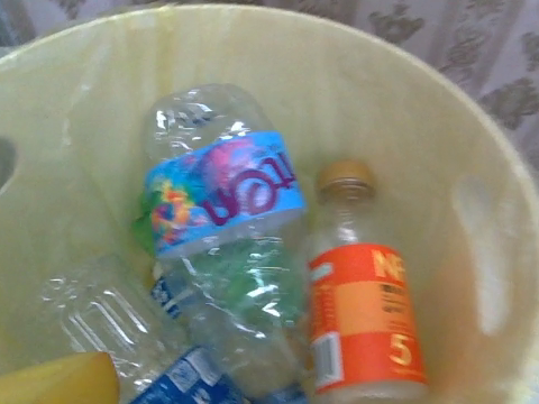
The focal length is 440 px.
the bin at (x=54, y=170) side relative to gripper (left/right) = left
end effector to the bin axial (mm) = 161
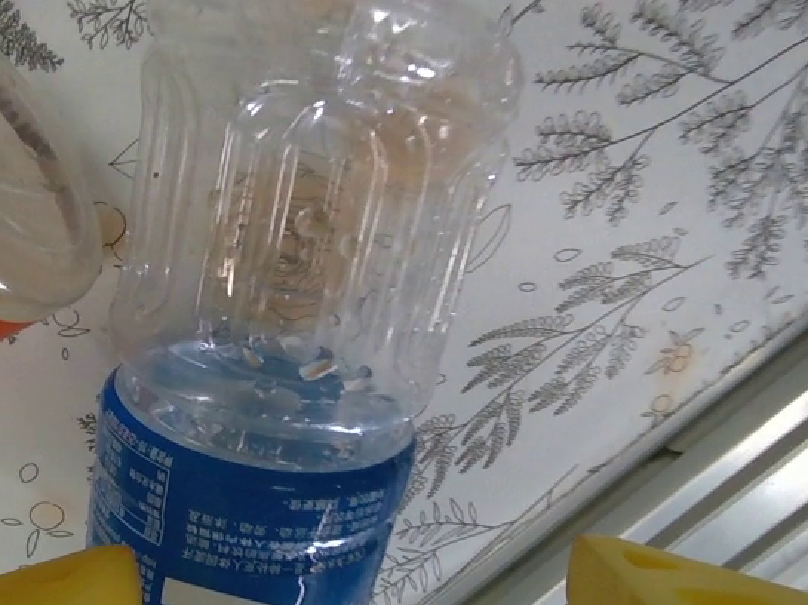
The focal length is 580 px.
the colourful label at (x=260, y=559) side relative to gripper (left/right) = left
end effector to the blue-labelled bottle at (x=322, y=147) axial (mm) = 74
